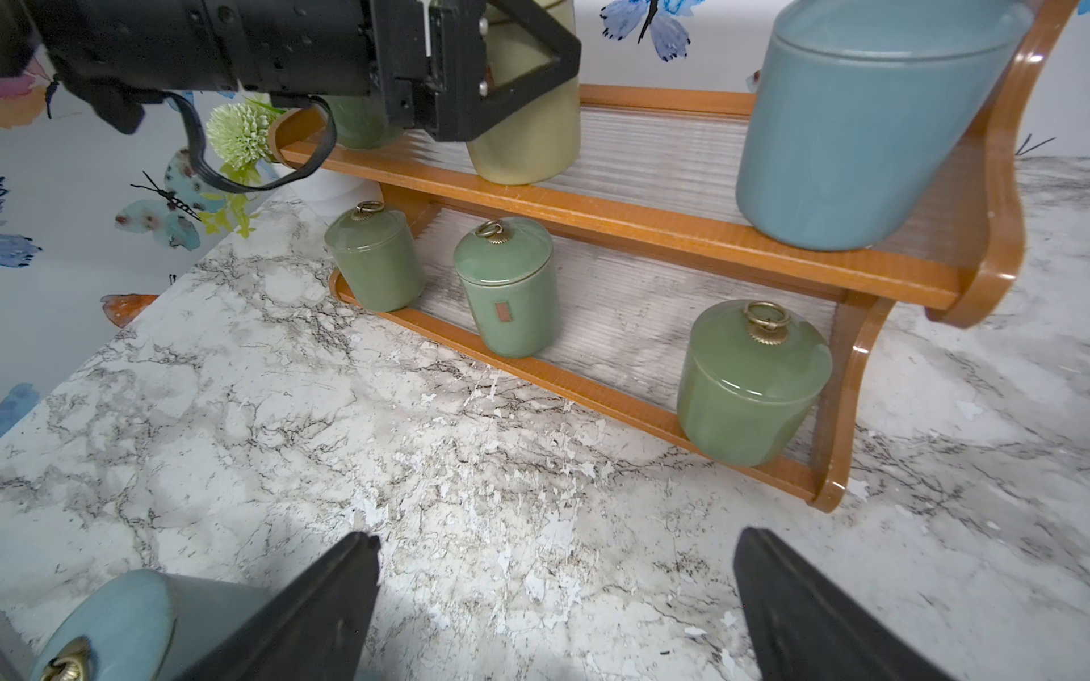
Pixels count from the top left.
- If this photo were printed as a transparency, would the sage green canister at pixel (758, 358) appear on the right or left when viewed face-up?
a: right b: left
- a
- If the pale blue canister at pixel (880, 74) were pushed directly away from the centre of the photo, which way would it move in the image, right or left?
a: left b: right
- b
